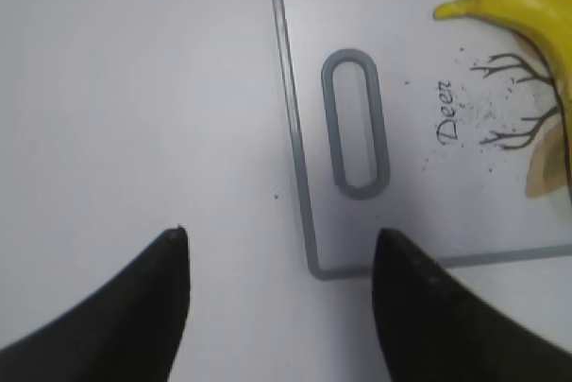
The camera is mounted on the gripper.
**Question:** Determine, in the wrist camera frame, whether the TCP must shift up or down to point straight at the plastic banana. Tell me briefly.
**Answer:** Go up to aim at the plastic banana.

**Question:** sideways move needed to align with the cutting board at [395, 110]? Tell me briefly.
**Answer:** It's 3.4 inches right.

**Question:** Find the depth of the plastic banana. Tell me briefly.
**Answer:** The plastic banana sits about 11.8 inches away.

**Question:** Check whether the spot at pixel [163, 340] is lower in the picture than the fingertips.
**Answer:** Yes.

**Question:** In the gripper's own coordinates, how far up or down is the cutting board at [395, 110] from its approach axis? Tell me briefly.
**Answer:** Move 1.0 inches down.

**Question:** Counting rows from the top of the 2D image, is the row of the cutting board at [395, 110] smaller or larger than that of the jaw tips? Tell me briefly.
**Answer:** The row number is smaller for the cutting board at [395, 110].

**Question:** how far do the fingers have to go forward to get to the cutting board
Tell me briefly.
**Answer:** 8.8 inches more.

